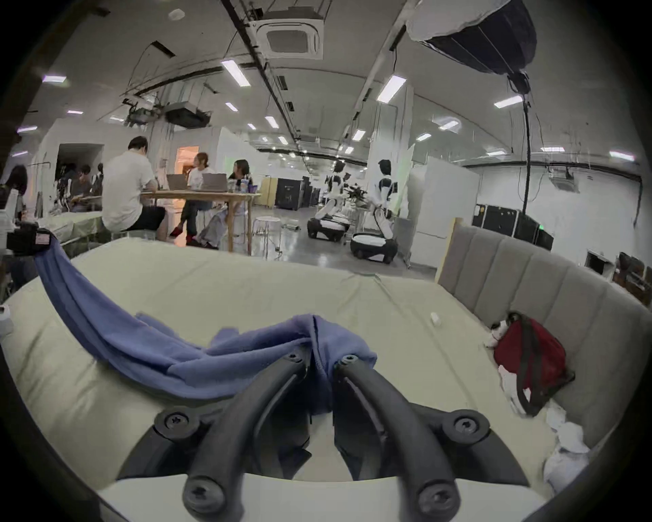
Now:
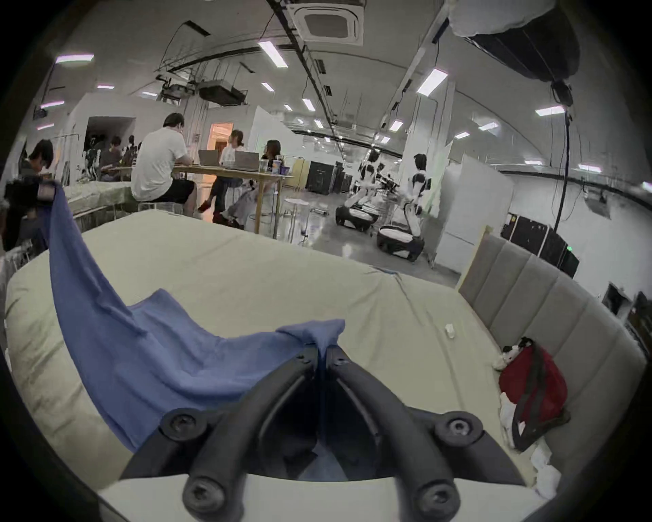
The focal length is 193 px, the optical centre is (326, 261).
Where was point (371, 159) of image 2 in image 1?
[337, 170]
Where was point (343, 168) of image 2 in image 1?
[310, 182]
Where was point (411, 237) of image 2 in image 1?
[383, 240]
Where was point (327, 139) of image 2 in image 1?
[292, 154]
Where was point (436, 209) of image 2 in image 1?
[405, 211]
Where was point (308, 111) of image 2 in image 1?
[271, 128]
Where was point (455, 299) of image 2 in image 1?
[435, 291]
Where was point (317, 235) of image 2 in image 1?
[291, 250]
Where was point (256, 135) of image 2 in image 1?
[222, 156]
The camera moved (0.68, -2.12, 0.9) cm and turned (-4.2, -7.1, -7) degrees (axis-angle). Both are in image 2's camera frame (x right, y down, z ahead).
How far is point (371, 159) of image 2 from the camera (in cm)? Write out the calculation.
Same point in image 1: (337, 170)
Lens distortion: too large to triangulate
Depth ≈ 316.2 cm
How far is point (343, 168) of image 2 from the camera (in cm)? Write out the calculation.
Same point in image 1: (310, 182)
Lens distortion: too large to triangulate
Depth ≈ 735.0 cm
